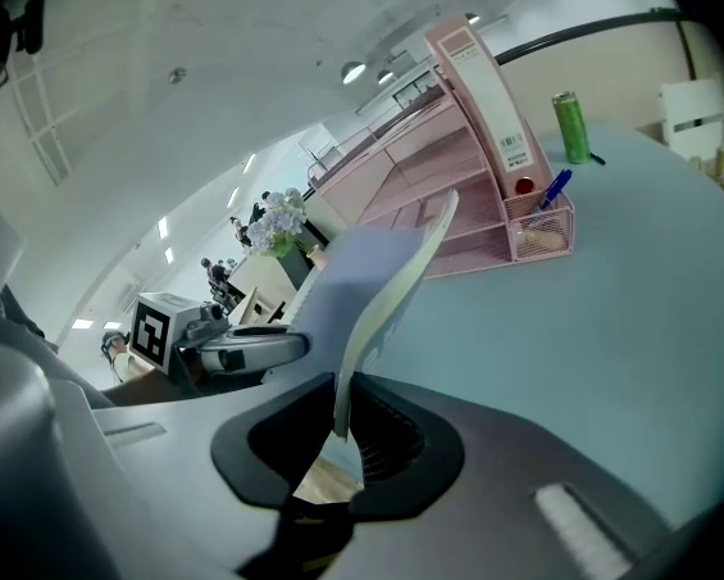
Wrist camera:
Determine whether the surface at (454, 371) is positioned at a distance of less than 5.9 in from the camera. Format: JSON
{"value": false}
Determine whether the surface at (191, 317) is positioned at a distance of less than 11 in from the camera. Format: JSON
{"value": true}
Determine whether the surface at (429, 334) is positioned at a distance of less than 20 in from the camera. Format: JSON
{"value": true}
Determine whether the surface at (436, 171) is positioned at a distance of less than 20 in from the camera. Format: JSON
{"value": true}
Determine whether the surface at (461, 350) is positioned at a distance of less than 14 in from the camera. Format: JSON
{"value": true}
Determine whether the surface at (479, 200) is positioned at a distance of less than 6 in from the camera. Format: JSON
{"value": false}
